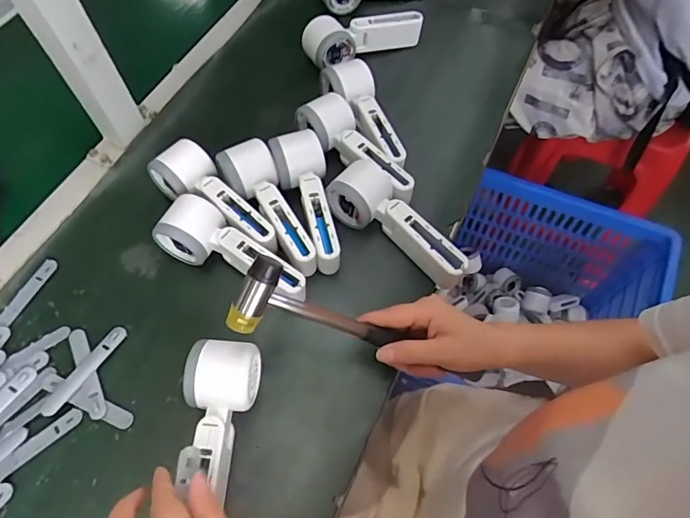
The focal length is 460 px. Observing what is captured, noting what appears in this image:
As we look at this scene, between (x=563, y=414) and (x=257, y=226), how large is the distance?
1.047ft

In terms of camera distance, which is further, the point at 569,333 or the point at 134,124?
the point at 134,124

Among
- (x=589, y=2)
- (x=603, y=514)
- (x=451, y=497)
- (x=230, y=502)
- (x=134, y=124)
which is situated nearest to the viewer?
(x=603, y=514)

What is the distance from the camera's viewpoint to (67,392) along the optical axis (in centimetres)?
42.8

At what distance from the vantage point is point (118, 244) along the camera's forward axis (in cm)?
50.9

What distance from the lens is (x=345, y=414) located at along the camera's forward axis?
427 mm

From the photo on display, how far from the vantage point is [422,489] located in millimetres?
514

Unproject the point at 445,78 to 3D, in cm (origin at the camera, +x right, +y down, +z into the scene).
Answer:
(16.0, -28.6, 73.6)

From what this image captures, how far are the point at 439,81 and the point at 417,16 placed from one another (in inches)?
4.23

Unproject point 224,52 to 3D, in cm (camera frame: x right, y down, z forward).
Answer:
(-17.3, -29.6, 66.4)

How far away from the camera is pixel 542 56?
0.948 m

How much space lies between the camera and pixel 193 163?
505 mm

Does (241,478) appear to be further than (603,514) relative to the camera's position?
Yes

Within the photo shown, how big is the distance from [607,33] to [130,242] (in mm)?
952

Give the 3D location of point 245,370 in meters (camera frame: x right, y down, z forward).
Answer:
(-0.086, 0.097, 0.402)

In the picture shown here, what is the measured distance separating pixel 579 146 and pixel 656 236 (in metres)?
0.276

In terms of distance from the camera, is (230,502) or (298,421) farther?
(298,421)

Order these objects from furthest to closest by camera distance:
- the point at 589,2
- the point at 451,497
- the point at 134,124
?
1. the point at 589,2
2. the point at 134,124
3. the point at 451,497

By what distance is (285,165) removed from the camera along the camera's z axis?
0.506 m

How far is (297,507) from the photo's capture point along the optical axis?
38.6 centimetres

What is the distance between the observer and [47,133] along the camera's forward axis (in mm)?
746

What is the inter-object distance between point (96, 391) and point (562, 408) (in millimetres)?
397

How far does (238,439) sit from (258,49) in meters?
0.524
